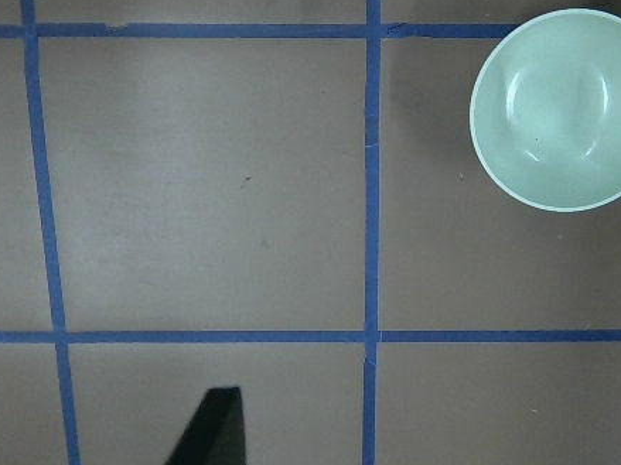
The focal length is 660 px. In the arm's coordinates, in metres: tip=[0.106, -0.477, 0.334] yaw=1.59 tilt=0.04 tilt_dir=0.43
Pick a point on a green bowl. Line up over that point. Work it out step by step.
Green bowl: at (572, 105)
Going straight down, the gripper lands at: (399, 170)
Offset right in the picture ≈ 0.126 m
Offset up in the picture ≈ 0.047 m
Picture right, in the arm's axes = (cos(yaw), sin(yaw)) = (cos(1.59), sin(1.59)) = (-0.019, 1.000)
Picture up, in the arm's axes = (-sin(yaw), cos(yaw)) = (-1.000, -0.019)
Move = offset right · picture right + offset up · picture up = 0.126 · (-0.019, 1.000) + 0.047 · (-1.000, -0.019) = (-0.049, 0.125) m
Goal = tip + move = (0.106, -0.477) + (-0.049, 0.125) = (0.057, -0.352) m
Distance to move = √((-0.049)² + 0.125²) = 0.134 m
Lined up already (within 0.02 m)? 0.134 ≥ 0.02, so no
